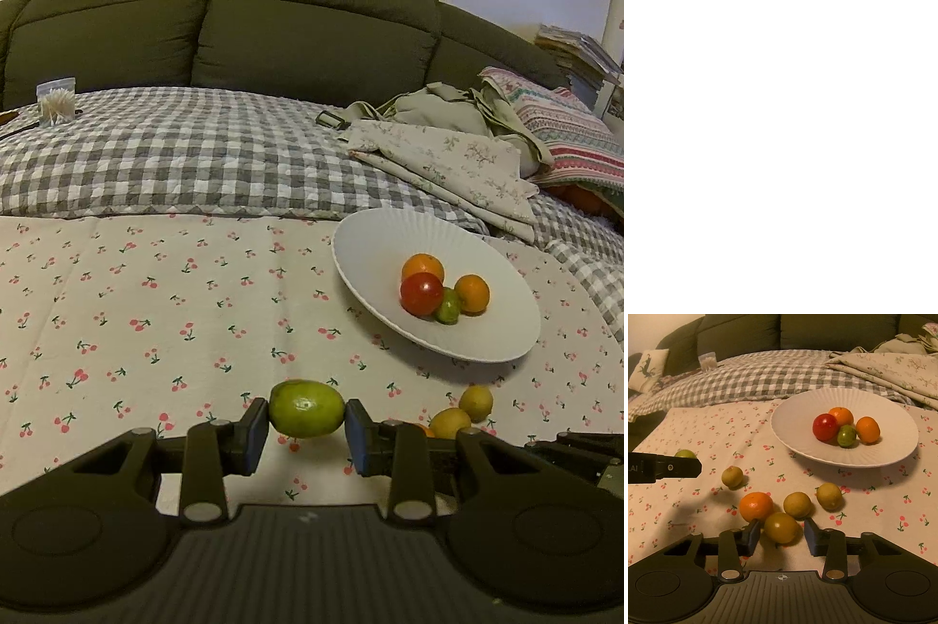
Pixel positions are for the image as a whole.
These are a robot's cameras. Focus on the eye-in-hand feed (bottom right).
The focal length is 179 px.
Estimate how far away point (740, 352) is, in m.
0.788
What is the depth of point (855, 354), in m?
0.432
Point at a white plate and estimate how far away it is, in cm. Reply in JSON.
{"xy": [795, 429], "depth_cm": 25.1}
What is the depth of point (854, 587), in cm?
4.8
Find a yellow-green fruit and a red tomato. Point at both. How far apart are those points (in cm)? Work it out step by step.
Yellow-green fruit: at (781, 527), depth ≈ 15.4 cm
Red tomato: at (825, 426), depth ≈ 22.5 cm
Gap in the image plane ≈ 12.6 cm
Depth gap = 22.5 - 15.4 = 7.1 cm
Straight-line distance = sqrt(gap in the image plane^2 + depth gap^2) = sqrt(12.6^2 + 7.1^2) = 14.5 cm
